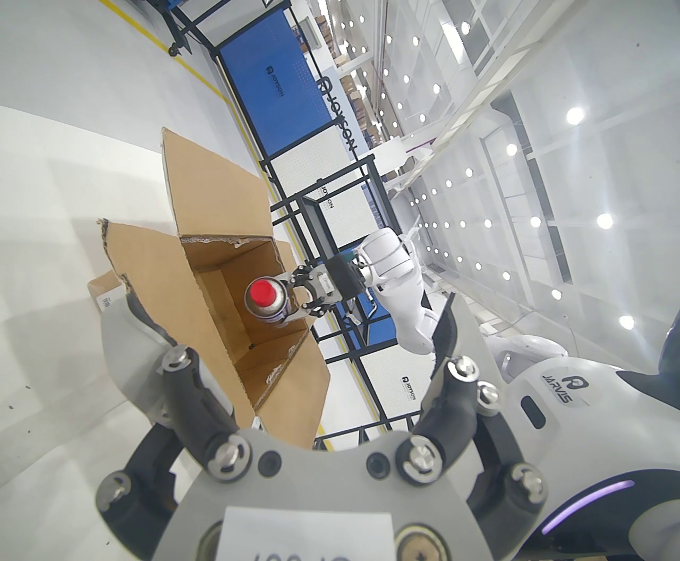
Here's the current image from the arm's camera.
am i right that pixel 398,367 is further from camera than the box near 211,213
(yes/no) Yes.
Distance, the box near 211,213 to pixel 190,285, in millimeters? Around 127 millimeters.
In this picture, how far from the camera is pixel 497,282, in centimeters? Looks like 571.7 centimeters.
